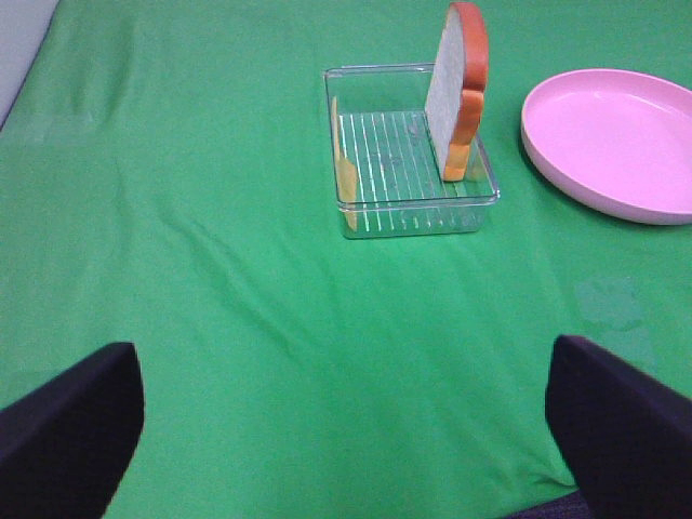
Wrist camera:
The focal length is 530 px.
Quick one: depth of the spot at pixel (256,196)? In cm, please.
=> 48.9 cm.
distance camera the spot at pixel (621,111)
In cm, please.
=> 56.7 cm.
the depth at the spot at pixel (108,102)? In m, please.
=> 0.568 m.
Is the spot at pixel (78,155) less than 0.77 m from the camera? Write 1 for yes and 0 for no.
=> 1
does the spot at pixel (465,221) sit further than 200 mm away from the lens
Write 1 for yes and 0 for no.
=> 1
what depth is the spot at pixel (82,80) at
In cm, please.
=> 59.1 cm.
